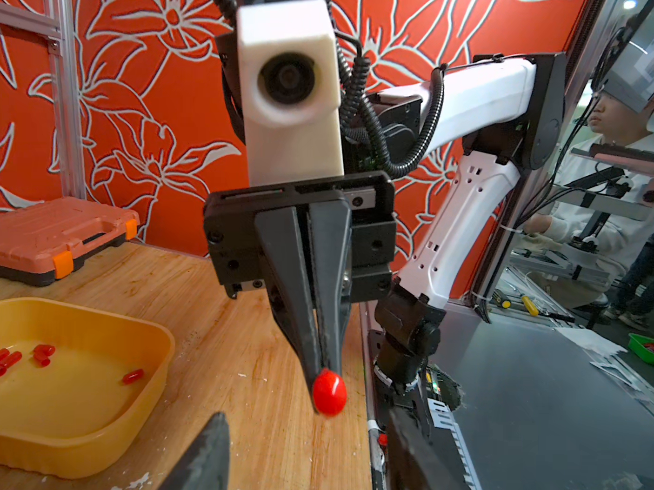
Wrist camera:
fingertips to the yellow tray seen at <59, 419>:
38.7 cm
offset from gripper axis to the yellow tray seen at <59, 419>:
left 27.0 cm / down 22.3 cm
